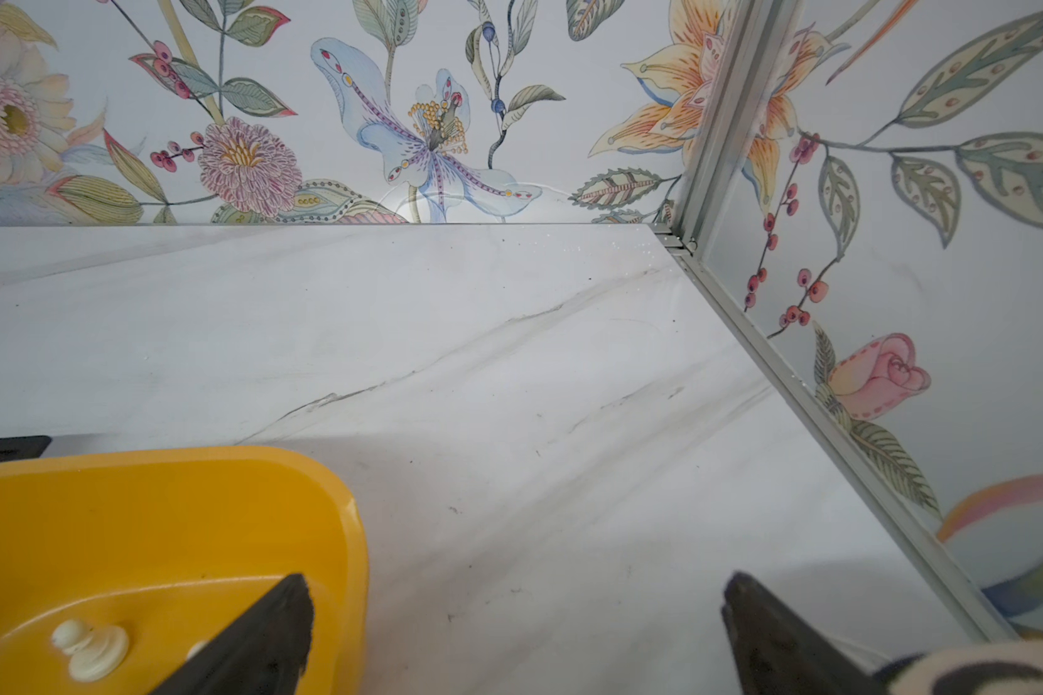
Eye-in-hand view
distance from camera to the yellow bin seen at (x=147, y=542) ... 6.2 in
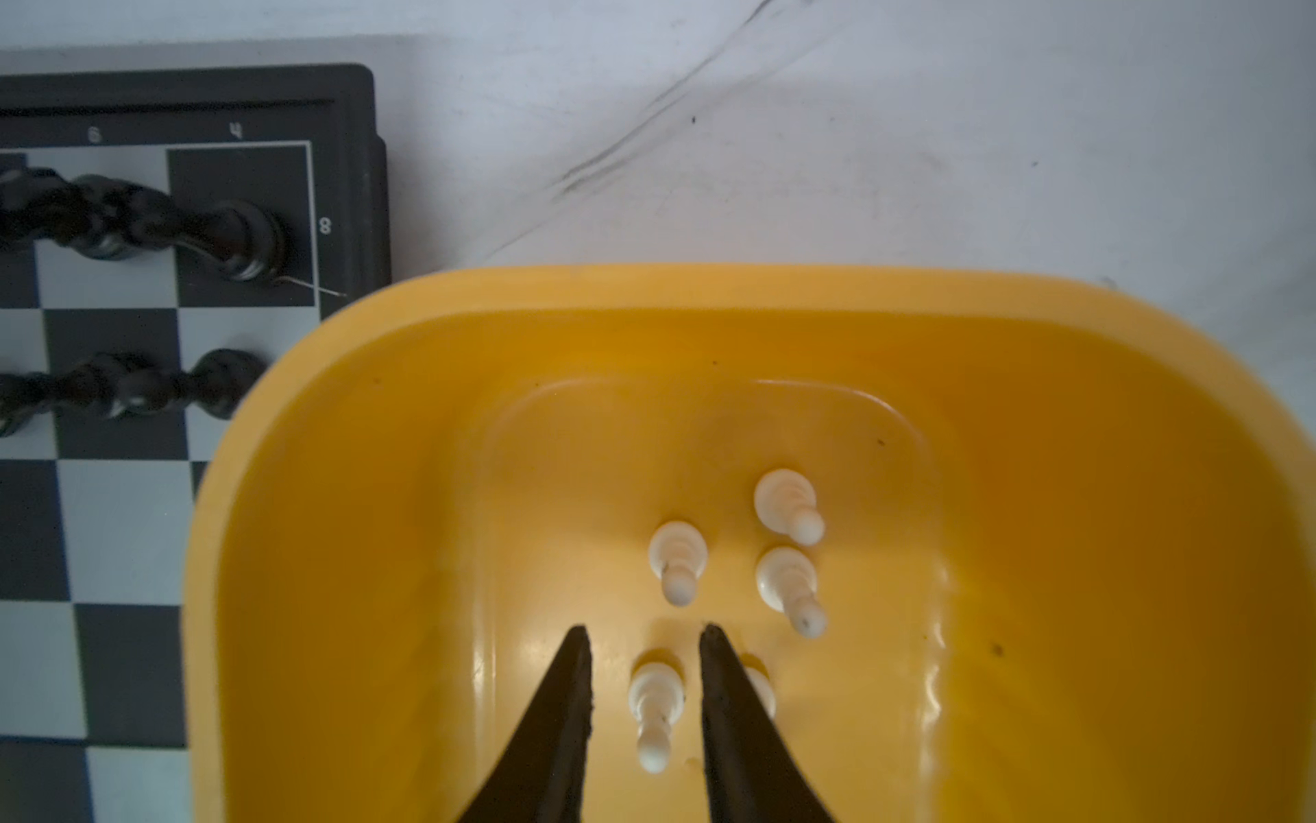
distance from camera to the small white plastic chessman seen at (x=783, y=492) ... 4.6 in
